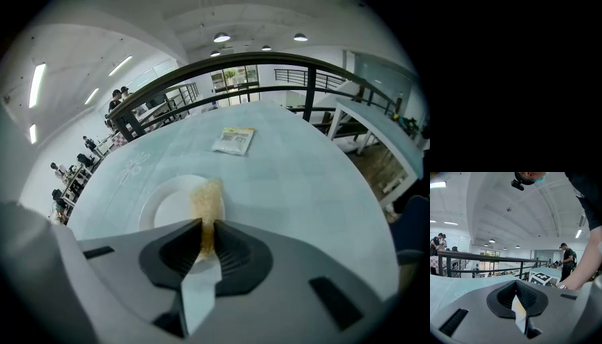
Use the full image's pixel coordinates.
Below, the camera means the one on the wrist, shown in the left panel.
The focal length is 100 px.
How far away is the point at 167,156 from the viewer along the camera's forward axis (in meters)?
0.29

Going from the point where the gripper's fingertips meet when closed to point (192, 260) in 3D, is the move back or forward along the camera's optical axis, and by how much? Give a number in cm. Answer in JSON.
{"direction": "back", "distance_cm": 2.2}

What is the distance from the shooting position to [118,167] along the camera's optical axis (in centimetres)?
37.1

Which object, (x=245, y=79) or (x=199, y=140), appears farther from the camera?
(x=245, y=79)

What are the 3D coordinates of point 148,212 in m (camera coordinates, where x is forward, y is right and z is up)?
(0.170, -0.116, -0.079)

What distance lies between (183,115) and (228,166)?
2854 millimetres

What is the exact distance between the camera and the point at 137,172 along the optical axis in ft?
0.94

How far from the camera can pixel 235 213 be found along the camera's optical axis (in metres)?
0.14

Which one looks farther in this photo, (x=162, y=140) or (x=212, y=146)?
(x=162, y=140)

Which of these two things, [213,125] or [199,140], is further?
[213,125]

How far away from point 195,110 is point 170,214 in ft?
12.82

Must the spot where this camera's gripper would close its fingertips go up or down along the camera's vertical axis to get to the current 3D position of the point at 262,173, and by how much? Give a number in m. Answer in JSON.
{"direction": "up", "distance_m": 0.049}

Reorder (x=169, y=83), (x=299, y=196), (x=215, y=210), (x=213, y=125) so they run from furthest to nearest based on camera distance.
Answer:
(x=169, y=83)
(x=213, y=125)
(x=299, y=196)
(x=215, y=210)

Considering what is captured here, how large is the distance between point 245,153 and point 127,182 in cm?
35.1

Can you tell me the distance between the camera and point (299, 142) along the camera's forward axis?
183mm

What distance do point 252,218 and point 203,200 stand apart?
0.249ft

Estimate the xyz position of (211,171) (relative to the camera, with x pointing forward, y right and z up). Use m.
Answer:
(0.203, 0.003, -0.001)

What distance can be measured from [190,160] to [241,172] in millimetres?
128

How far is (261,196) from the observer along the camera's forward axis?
0.14 meters

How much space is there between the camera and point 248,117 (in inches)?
12.40

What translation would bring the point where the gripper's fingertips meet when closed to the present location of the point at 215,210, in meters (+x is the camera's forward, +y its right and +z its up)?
(-0.007, 0.013, 0.013)

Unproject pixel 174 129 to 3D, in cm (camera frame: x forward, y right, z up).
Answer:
(43.1, -16.1, 19.2)

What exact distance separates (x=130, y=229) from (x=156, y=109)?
5.544 ft

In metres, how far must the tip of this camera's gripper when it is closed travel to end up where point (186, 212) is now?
0.06

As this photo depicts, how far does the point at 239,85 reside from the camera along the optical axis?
4.34 meters

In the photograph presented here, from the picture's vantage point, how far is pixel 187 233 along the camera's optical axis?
7.6 centimetres

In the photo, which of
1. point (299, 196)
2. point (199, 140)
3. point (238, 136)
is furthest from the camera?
point (199, 140)
